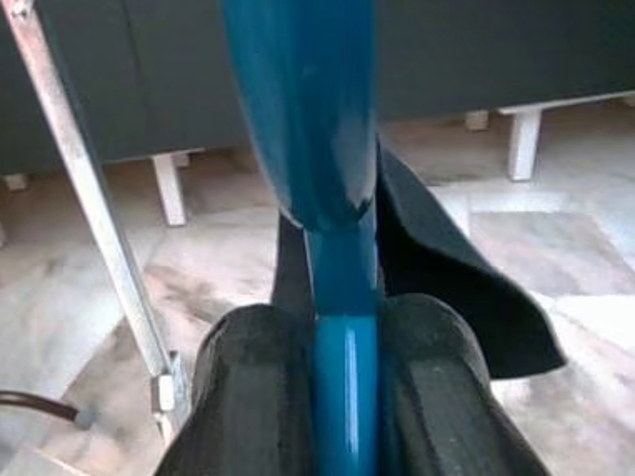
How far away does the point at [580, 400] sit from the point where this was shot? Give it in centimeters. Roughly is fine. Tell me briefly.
The point at [580, 400] is at a depth of 97 centimeters.
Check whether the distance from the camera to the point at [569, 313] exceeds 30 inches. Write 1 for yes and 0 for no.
1
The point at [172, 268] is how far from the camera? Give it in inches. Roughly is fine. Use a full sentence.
The z-distance from the camera to the point at [172, 268] is 50 inches.
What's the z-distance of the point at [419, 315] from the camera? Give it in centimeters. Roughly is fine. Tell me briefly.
The point at [419, 315] sits 8 centimeters from the camera.
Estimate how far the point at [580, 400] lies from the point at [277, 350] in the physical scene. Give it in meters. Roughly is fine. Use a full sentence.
The distance from the point at [277, 350] to the point at [580, 400] is 0.99 meters.
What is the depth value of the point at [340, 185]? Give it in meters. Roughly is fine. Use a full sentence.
From where the picture was taken, the point at [340, 185] is about 0.07 meters away.
